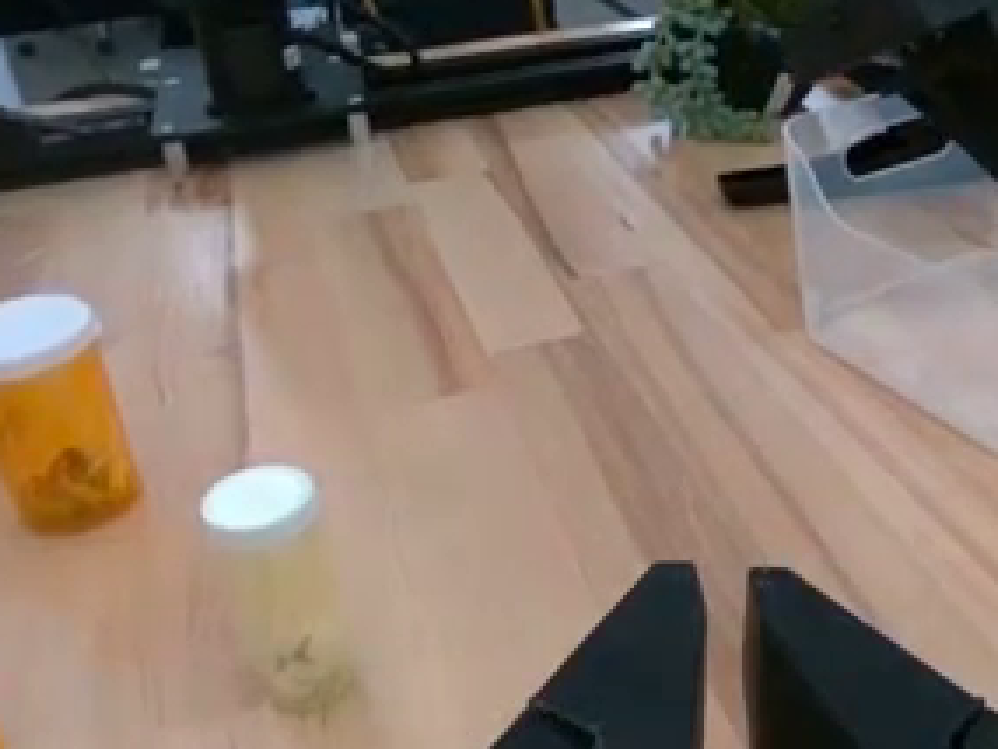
Tell me how wide the small pale bottle seen at x=264, y=498 is. (in cm) Leave out the unit.
2.6
What's the depth to the small pale bottle seen at x=264, y=498? (in cm) Leave out the unit.
27.6
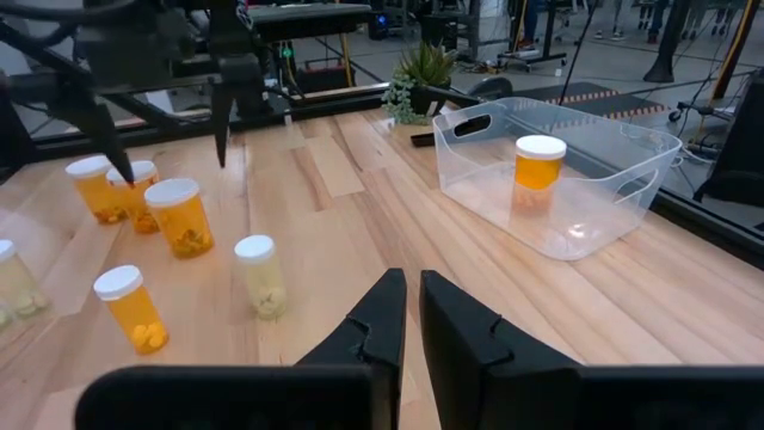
What's the depth to the small pale bottle seen at x=256, y=246? (in cm) Leave out the unit.
27.6
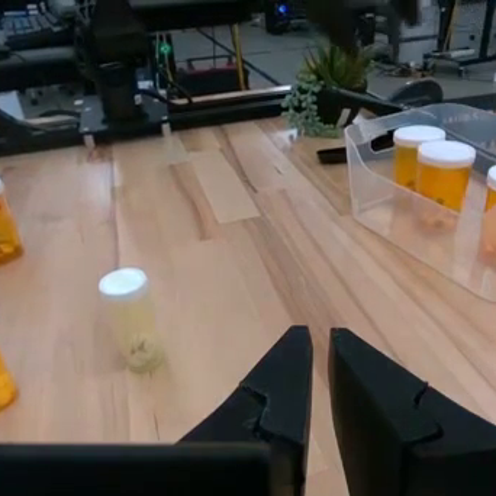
What's the depth to the small pale bottle seen at x=124, y=283? (in cm) Leave out the unit.
27.0
